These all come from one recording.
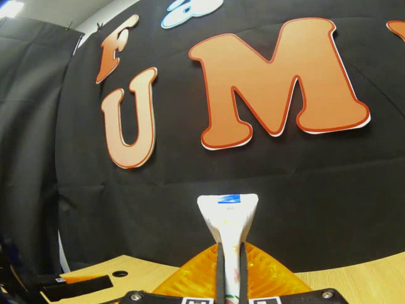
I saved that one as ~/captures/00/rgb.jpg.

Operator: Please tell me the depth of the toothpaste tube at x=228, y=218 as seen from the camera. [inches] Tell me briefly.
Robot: 5.7 inches.
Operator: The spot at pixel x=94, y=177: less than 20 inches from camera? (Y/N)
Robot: N
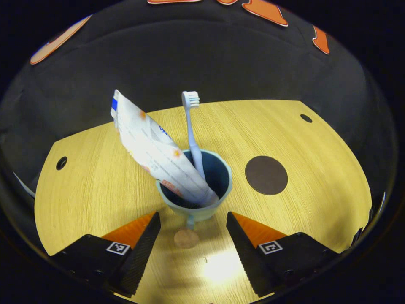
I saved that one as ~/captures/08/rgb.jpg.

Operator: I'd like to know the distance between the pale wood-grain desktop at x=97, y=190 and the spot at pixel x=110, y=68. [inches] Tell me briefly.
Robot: The distance is about 14.0 inches.
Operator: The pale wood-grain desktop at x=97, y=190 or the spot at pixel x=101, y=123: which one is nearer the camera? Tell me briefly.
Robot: It's the pale wood-grain desktop at x=97, y=190.
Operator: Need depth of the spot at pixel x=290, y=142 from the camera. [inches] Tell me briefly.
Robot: Somewhere near 12.9 inches.
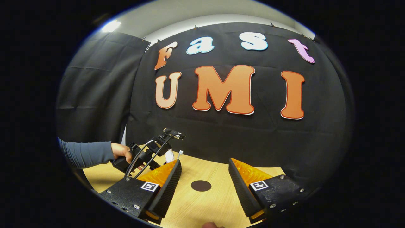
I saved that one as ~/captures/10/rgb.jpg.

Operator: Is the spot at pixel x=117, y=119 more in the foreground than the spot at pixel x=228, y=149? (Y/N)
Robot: N
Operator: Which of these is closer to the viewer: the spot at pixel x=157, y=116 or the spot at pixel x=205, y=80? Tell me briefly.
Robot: It's the spot at pixel x=205, y=80.
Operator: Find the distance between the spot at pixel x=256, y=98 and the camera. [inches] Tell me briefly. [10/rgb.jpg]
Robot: 17.8 inches or so.
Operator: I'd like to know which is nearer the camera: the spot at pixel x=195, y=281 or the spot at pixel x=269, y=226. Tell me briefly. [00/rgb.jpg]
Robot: The spot at pixel x=195, y=281.
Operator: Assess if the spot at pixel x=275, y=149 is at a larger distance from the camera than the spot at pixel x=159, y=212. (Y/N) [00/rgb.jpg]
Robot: N
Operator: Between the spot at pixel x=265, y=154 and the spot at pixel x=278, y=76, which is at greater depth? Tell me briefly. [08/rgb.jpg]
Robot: The spot at pixel x=278, y=76 lies farther out.
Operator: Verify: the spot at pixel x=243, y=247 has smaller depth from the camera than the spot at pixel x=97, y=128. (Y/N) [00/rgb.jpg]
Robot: Y
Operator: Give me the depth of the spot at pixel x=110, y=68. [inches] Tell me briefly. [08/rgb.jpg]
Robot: I'd say 8.8 inches.
